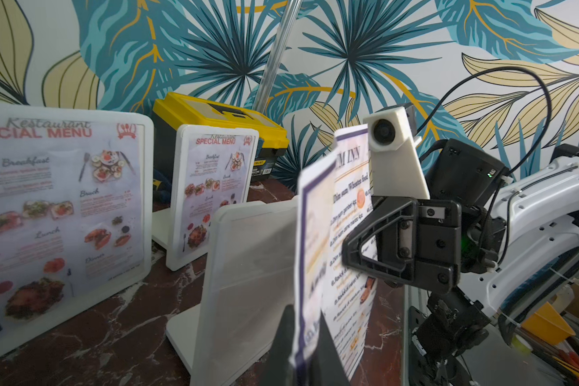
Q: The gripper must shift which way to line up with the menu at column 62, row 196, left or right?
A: Should be left.
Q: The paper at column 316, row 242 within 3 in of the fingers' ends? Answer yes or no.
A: Yes
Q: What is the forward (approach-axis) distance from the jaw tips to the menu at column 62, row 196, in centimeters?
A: Around 13.2 cm to go.
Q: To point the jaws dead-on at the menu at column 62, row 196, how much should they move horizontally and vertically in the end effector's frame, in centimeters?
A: It's 23.7 cm to the left and 2.2 cm down in the gripper's frame.
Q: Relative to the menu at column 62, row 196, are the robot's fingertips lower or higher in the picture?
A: In the picture, the robot's fingertips appear lower than the menu at column 62, row 196.
